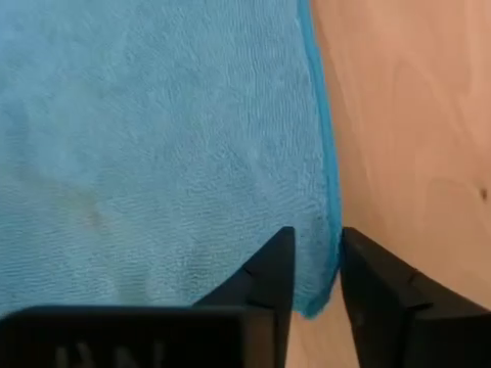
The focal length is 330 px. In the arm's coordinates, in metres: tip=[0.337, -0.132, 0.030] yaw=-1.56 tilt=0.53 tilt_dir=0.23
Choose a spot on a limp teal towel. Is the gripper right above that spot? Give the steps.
Limp teal towel: pixel (146, 148)
Where the gripper would land: (320, 244)
Error right in the picture ≈ -0.082 m
Error up in the picture ≈ 0.045 m
Picture right, in the arm's axes = (cos(yaw), sin(yaw)) = (cos(-1.56), sin(-1.56)) = (0.011, -1.000)
Picture up, in the arm's axes = (-sin(yaw), cos(yaw)) = (1.000, 0.011)
Move = error right × picture right + error up × picture up = -0.082 × (0.011, -1.000) + 0.045 × (1.000, 0.011) = (0.044, 0.082) m
Target = tip + move = (0.337, -0.132) + (0.044, 0.082) = (0.381, -0.050) m
Length of the move = √(0.044² + 0.082²) = 0.093 m
Lined up (within 0.02 m)? 0.093 ≥ 0.02, so no
